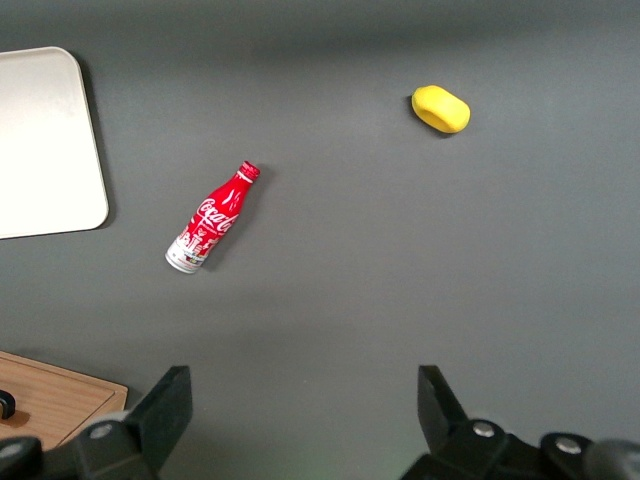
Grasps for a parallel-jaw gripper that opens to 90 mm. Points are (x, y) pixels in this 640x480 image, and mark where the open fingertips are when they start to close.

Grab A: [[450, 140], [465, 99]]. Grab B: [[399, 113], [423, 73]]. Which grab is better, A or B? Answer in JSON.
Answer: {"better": "A", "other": "slips"}

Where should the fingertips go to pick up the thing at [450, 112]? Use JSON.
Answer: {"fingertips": [[426, 129], [451, 90]]}

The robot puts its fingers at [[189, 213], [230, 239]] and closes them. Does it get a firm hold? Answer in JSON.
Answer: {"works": true}

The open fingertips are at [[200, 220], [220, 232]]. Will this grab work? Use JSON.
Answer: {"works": false, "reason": "too_narrow"}

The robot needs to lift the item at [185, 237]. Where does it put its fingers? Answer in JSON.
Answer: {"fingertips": [[197, 201], [236, 232]]}

